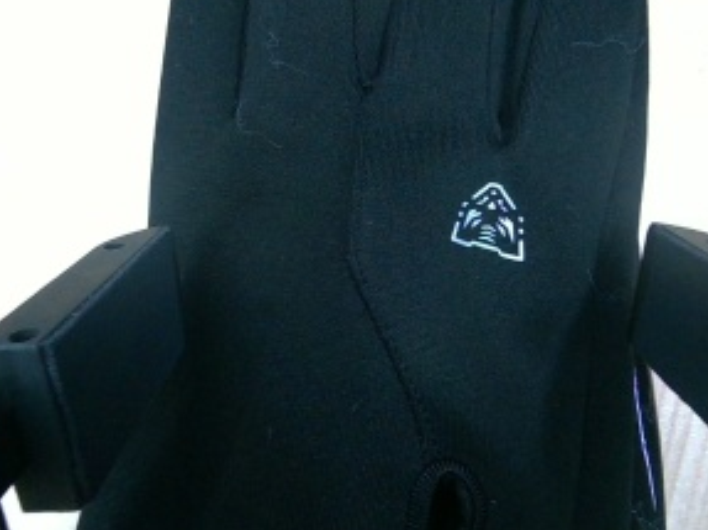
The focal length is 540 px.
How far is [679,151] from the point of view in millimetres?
126

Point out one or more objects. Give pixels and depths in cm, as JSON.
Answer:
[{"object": "small white triangular logo", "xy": [489, 223], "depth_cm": 10.4}, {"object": "black glove", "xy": [393, 272], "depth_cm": 10.2}]

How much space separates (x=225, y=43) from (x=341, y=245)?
54mm

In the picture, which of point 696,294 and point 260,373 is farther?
point 260,373

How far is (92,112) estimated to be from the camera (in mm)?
128

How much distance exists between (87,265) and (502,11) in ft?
0.32

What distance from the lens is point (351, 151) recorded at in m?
0.11

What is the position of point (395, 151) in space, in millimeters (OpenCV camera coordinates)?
(9, -23, 108)

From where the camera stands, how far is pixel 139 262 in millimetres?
82

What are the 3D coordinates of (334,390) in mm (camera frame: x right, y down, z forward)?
(-4, 23, 99)

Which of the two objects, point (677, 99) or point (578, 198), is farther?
point (677, 99)

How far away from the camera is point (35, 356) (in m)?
0.06

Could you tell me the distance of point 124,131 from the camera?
0.417 feet

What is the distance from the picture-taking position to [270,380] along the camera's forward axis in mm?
100

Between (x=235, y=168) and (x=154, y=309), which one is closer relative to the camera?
(x=154, y=309)

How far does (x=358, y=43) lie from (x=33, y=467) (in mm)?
97

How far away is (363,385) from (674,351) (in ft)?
0.17

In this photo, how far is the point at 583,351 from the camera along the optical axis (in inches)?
3.97
